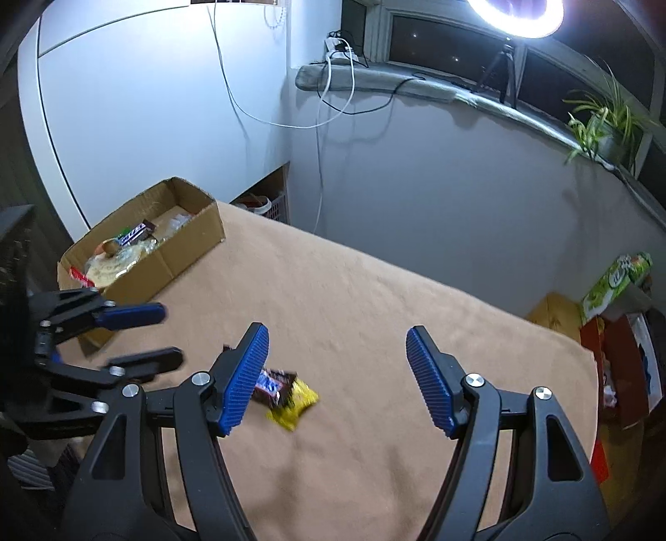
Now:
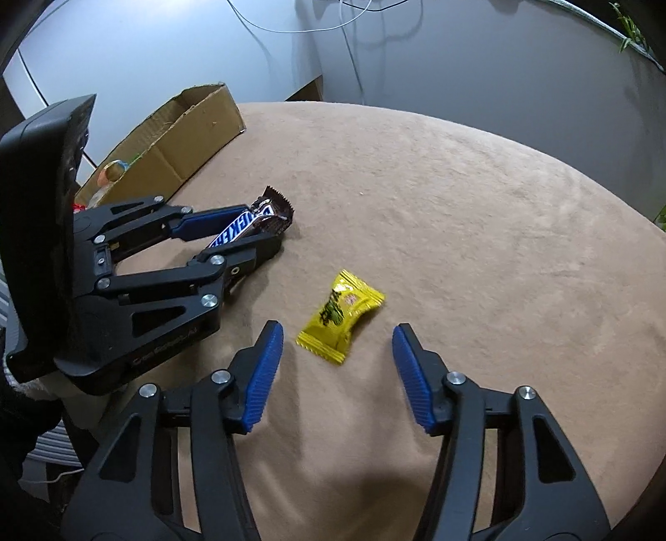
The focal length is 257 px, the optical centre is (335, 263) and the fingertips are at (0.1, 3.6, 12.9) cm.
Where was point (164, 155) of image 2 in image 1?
[163, 255]
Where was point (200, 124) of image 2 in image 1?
[193, 234]
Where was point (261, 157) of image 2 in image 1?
[240, 278]
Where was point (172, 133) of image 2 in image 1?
[172, 240]
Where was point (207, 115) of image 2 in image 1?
[199, 227]
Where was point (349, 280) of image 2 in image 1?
[299, 384]
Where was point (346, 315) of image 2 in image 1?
[296, 405]
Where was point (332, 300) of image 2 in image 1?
[288, 395]
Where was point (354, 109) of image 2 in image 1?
[313, 242]
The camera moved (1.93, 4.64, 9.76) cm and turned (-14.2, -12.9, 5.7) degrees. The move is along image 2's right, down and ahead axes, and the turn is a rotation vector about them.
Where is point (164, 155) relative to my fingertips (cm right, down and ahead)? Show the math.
Same point in image 1: (163, 255)
Lens distortion: too large to triangulate
Estimated depth ~ 19.3 cm
Right of the camera ~ -16.6 cm
Down from the camera ~ -10.6 cm
Offset = (right, down, depth) - fingertips = (-16.6, -10.6, 19.3) - (0.1, 3.6, 12.9) = (-16.7, -14.2, 6.4) cm
Would closing now pinch that exact spot? no
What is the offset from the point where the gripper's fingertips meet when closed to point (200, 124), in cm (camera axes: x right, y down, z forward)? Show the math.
Same point in image 1: (193, 234)
Lens distortion: too large to triangulate
Estimated depth ~ 20.9 cm
Right of the camera ~ -13.8 cm
Down from the camera ~ -14.2 cm
Offset = (right, down, depth) - fingertips = (-13.8, -14.2, 20.9) - (0.1, 3.6, 12.9) = (-13.9, -17.8, 8.0) cm
Would closing now pinch that exact spot? no
